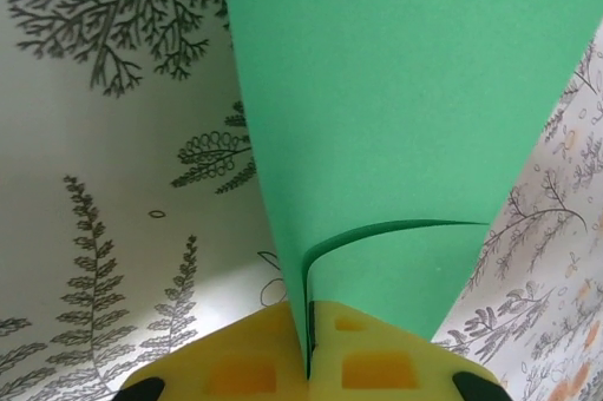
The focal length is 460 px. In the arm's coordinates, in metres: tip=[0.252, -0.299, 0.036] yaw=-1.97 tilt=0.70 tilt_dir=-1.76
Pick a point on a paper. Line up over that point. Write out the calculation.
Paper: pixel (413, 48)
Where the gripper would land: (249, 277)
Error right in the image ≈ 0.036 m
Error up in the image ≈ 0.052 m
Image right, in the arm's axes = (cos(yaw), sin(yaw)) = (cos(-1.97), sin(-1.97)) = (-0.389, -0.921)
Image up, in the arm's axes = (-sin(yaw), cos(yaw)) = (0.921, -0.389)
Move = error right × image right + error up × image up = 0.036 × (-0.389, -0.921) + 0.052 × (0.921, -0.389) = (0.034, -0.053) m
Goal = tip + move = (0.252, -0.299) + (0.034, -0.053) = (0.286, -0.352) m
Distance to move = √(0.034² + (-0.053)²) = 0.063 m
Lined up before moving (within 0.02 m)? 0.063 ≥ 0.02, so no
